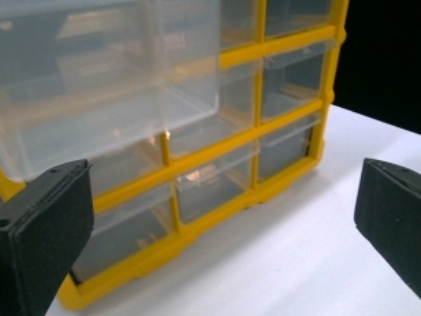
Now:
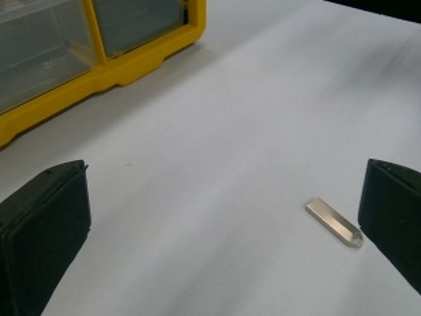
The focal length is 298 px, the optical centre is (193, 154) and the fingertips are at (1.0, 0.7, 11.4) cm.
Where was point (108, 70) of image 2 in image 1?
[256, 193]
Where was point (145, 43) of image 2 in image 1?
[279, 171]
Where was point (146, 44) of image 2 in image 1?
[281, 172]
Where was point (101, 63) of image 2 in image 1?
[252, 188]
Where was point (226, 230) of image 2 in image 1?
out of view
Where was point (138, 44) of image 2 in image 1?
[275, 172]
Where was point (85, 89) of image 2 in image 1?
[240, 206]
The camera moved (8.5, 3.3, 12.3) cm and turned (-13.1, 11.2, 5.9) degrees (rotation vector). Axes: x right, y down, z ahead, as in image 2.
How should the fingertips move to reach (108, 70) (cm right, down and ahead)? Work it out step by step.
Same point in image 1: (256, 193)
Lens distortion: small
With the camera's turn undone = (256, 193) rotated by (13.1, -11.2, -5.9) degrees = (197, 121)
Shift in x = 197 - 108 = 89 px
Pixels from centre = 197 - 193 = 4 px
Depth = (focal length * move right - pixels from centre * move ahead) / shift = (298 * 8.5 - 4 * 12.3) / 89 = (2533 - 49.2) / 89 = 2483.8 / 89 = 27.9 cm
Right of the camera = (x - centre x) * depth / focal length = (108 - 193) * 27.9 / 298 = -8.0 cm
Down from the camera = (y - centre y) * depth / focal length = (70 - 154) * 27.9 / 298 = -7.9 cm
From the fingertips = (right, down, depth) - fingertips = (-8.0, -7.9, 27.9) - (1.0, 0.7, 11.4) = (-9.0, -8.6, 16.5) cm
Between the fingers? no
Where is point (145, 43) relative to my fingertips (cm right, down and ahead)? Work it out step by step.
Same point in image 1: (279, 171)
Lens distortion: small
With the camera's turn undone = (279, 171) rotated by (13.1, -11.2, -5.9) degrees = (217, 97)
Shift in x = 217 - 145 = 72 px
Pixels from centre = 217 - 193 = 24 px
Depth = (focal length * move right - pixels from centre * move ahead) / shift = (298 * 8.5 - 24 * 12.3) / 72 = (2533 - 295.2) / 72 = 2237.8 / 72 = 31.1 cm
Right of the camera = (x - centre x) * depth / focal length = (145 - 193) * 31.1 / 298 = -5.0 cm
Down from the camera = (y - centre y) * depth / focal length = (43 - 154) * 31.1 / 298 = -11.6 cm
From the fingertips = (right, down, depth) - fingertips = (-5.0, -11.6, 31.1) - (1.0, 0.7, 11.4) = (-6.0, -12.3, 19.7) cm
Between the fingers? no
